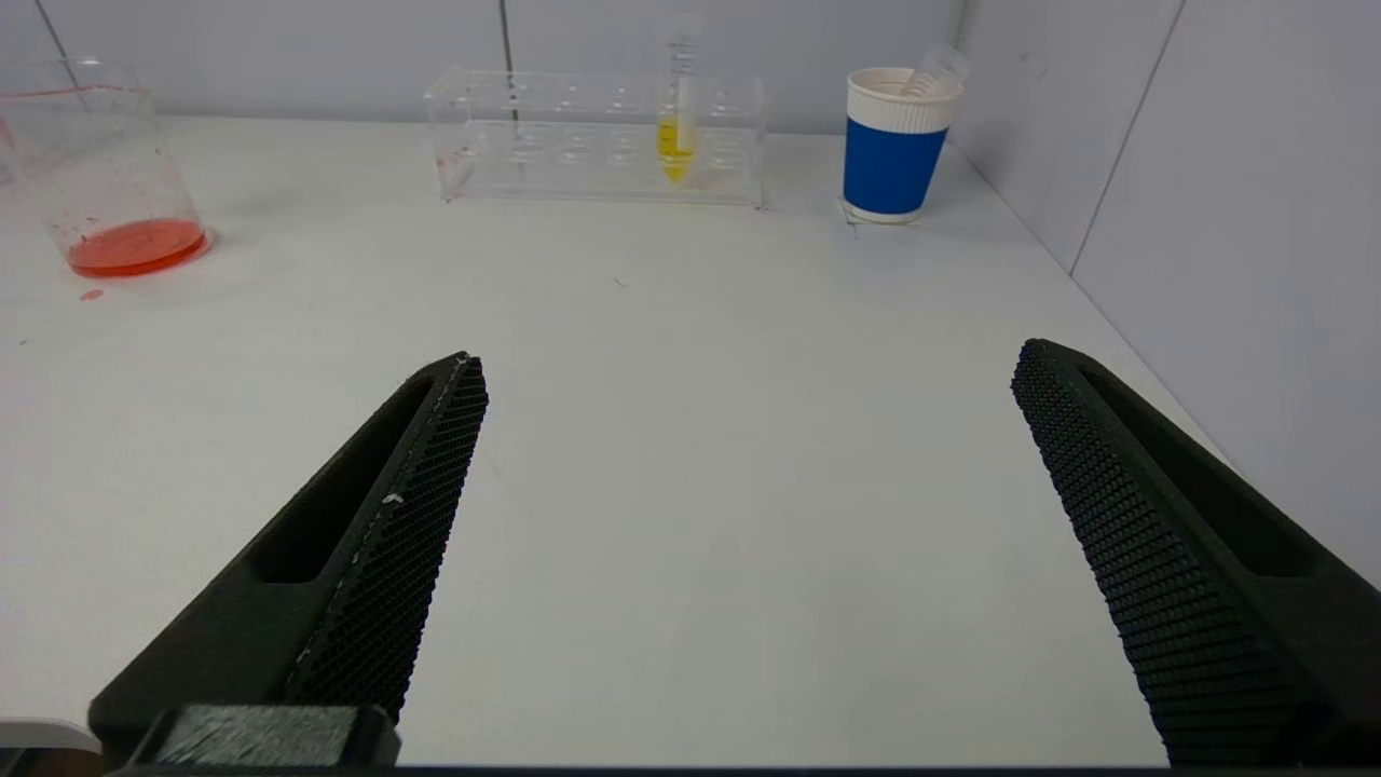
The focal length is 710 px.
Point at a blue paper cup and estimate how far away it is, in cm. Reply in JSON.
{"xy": [899, 125], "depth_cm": 45.8}
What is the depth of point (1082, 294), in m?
0.44
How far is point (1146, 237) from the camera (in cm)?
38.4
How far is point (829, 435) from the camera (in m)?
0.33
